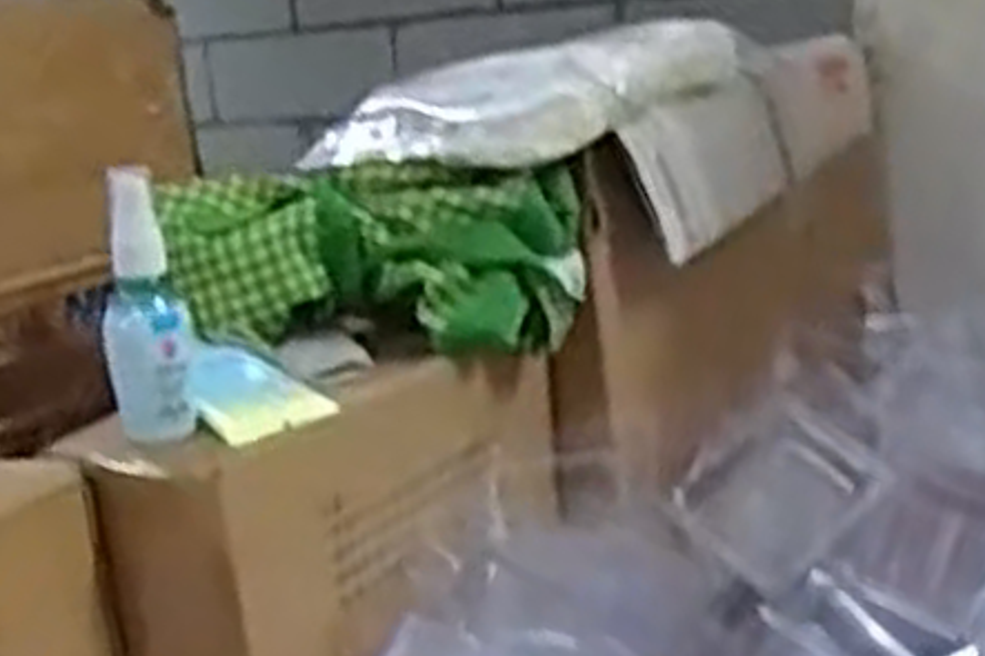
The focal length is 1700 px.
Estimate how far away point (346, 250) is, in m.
0.818
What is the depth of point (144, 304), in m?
0.733
